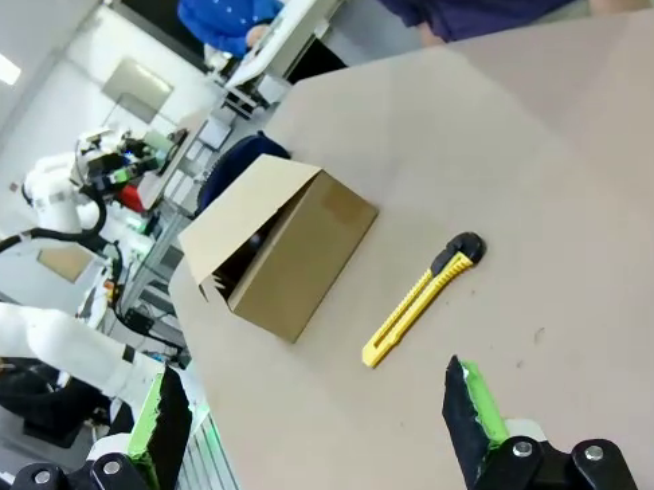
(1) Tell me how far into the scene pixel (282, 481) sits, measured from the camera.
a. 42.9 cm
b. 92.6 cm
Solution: a. 42.9 cm
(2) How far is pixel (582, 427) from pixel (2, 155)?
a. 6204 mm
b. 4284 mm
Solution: a. 6204 mm
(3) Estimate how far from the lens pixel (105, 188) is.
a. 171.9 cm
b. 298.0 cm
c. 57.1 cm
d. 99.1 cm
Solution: d. 99.1 cm
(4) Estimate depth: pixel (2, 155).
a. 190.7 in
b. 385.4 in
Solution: a. 190.7 in
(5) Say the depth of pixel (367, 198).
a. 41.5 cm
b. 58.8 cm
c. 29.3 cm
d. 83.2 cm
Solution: b. 58.8 cm
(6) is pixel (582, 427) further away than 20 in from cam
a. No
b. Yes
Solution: a. No
